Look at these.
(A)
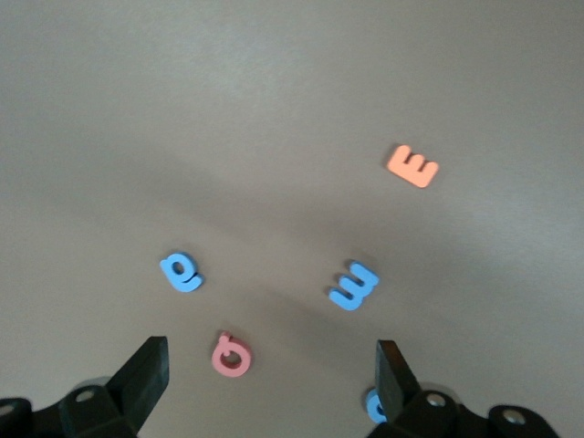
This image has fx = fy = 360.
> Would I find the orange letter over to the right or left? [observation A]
right
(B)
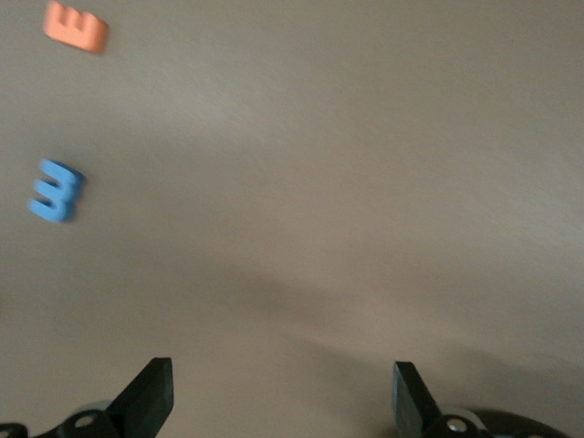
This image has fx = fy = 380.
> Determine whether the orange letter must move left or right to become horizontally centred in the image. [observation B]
right
